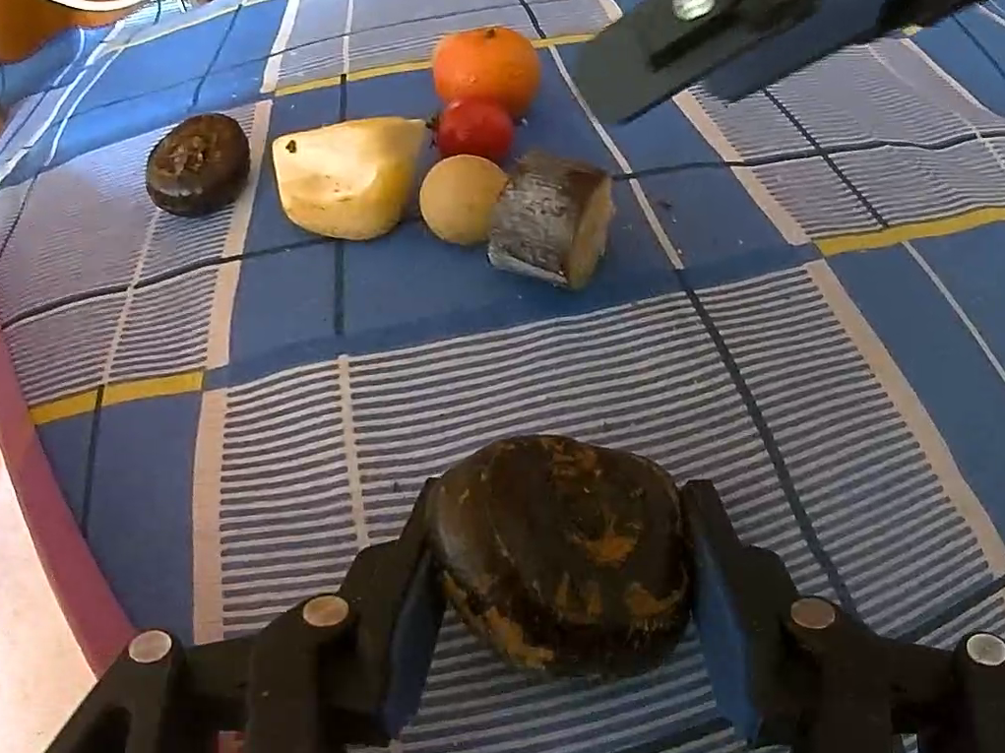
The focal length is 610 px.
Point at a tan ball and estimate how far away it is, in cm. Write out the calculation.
Location: (463, 199)
Opposite edges: (443, 240), (474, 156)
Apparent size = √((474 − 443)² + (240 − 156)²) = 90 px
Physical size ≈ 2.6 cm
Distance from the camera = focal length × physical size ÷ apparent size = 610 × 2.6 ÷ 90 = 17.6 cm
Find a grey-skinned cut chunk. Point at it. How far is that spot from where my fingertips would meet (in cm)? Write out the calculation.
Where the fingertips would meet: at (564, 495), depth ≈ 13.1 cm
Grey-skinned cut chunk: at (551, 233), depth ≈ 14.3 cm
Forward = object depth − fingertip depth = 14.3 − 13.1 = 1.2 cm
Right of the fingertips ≈ -0.3 cm
Down from the fingertips ≈ -6.0 cm
Total distance = √(forward² + right² + down²) = √(1.2² + (-0.3)² + (-6.0)²) = 6.1 cm
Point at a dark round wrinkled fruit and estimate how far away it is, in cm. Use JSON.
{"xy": [199, 164], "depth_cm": 17.7}
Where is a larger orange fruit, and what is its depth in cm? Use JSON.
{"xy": [487, 71], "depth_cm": 19.5}
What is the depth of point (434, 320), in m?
0.157
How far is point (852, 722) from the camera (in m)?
0.053
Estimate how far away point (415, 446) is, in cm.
13.4
